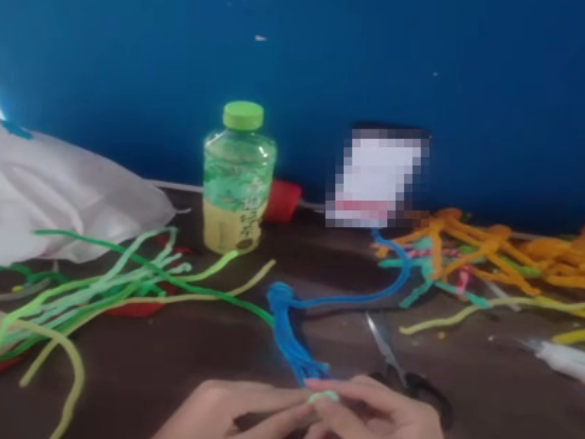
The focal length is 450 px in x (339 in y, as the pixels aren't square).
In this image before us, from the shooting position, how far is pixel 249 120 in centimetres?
34.3

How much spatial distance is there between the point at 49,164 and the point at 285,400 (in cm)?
32.5

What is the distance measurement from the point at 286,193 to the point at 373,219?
0.11 metres

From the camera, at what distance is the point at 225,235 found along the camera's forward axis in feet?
1.45

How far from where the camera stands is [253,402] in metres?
0.28

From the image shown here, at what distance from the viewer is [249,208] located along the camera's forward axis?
1.338 feet

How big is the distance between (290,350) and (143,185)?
26.5 centimetres

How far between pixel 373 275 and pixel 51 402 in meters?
0.33

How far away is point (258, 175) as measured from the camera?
377 mm

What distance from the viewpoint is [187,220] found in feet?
1.70

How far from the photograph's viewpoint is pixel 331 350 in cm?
39.7

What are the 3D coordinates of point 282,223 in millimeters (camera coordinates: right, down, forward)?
(-13, 7, 520)

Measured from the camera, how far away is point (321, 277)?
46.9cm

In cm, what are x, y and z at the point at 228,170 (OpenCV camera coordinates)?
(-5.3, -5.3, 36.3)

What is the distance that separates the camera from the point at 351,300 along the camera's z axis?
1.396ft

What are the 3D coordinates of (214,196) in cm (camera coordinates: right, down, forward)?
(-7.0, -2.6, 39.4)
